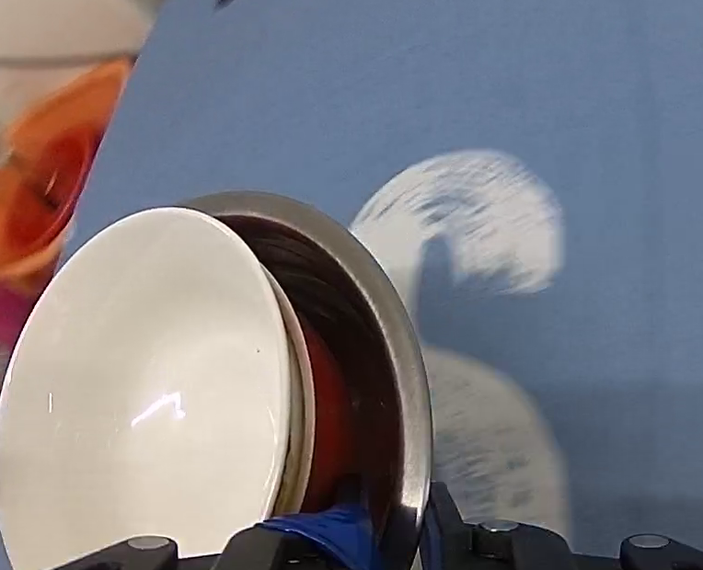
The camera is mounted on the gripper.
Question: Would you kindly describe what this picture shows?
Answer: A white bowl and other dishes are nested inside a metal bowl, tilted above a blue surface with a white painted-looking design, with orange items off to the left and dark gripper parts along the bottom.

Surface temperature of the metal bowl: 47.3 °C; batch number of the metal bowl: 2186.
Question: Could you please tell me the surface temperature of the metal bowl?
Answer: The surface temperature of the metal bowl is given as 47.3 °C.

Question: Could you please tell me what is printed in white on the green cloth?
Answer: The cloth is actually blue, and the white print on it is a curved, brush-like shape.

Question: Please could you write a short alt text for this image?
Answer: Nested bowls seen from a gripper's camera over a blue surface with a white pattern.

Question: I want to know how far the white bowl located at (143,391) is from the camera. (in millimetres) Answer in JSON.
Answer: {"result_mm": 183}

